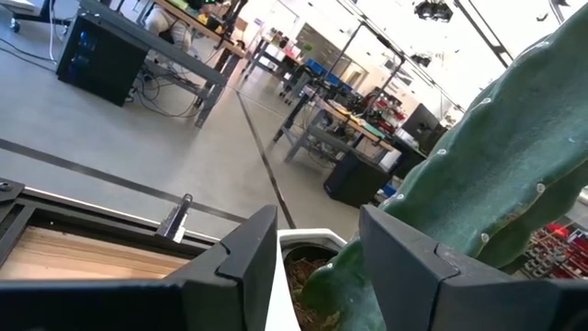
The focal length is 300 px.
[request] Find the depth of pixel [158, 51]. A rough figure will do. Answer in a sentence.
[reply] The picture puts pixel [158, 51] at a depth of 7 ft.
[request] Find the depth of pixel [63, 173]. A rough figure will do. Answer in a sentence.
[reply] The picture puts pixel [63, 173] at a depth of 5 ft.
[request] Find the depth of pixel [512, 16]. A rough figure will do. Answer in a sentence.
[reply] The picture puts pixel [512, 16] at a depth of 12 ft.
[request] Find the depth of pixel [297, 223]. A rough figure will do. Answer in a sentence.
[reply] The picture puts pixel [297, 223] at a depth of 8 ft.
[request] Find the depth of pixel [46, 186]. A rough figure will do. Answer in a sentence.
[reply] The picture puts pixel [46, 186] at a depth of 4 ft.
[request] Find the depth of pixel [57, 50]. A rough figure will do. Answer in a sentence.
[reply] The picture puts pixel [57, 50] at a depth of 8 ft.
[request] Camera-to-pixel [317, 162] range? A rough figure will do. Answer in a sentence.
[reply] The distance between the lens and pixel [317, 162] is 13 ft.
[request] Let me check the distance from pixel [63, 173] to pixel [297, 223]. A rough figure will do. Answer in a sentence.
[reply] From pixel [63, 173] to pixel [297, 223] it is 5 ft.
